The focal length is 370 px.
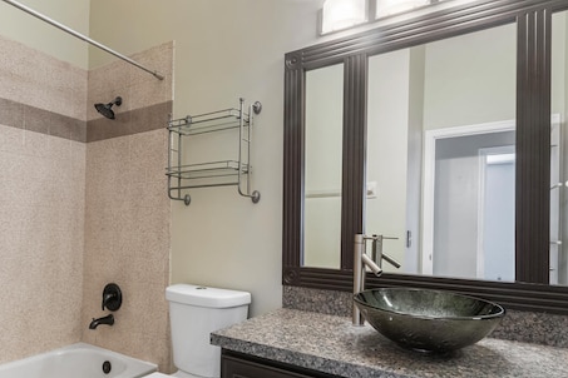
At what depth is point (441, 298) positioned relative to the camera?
1272 mm

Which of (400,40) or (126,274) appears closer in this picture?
(400,40)

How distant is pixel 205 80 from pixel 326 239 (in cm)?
106

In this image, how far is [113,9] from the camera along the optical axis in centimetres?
238

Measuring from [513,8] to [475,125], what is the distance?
385 mm

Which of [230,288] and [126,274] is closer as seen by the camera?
[230,288]

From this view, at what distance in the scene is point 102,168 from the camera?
2327mm

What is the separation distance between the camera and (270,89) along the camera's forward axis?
5.79 feet

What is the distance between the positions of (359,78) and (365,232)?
2.06ft

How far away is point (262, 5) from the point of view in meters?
1.81

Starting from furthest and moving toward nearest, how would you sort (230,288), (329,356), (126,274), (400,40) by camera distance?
1. (126,274)
2. (230,288)
3. (400,40)
4. (329,356)

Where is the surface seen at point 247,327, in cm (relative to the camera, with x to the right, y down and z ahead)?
(-13, 48, 125)

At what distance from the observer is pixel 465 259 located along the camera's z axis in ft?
4.39

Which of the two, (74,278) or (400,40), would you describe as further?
(74,278)

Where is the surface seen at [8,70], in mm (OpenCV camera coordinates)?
(-1570, -672, 2008)

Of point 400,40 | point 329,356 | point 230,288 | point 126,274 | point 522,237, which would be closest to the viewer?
point 329,356

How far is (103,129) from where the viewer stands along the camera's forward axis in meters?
2.35

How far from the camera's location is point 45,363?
6.64 feet

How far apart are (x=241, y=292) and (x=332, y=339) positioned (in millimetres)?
683

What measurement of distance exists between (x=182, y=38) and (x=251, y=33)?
47cm

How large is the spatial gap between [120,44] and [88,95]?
16.9 inches

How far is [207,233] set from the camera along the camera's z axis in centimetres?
189

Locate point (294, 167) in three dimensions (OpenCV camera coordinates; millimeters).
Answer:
(38, -94, 1657)
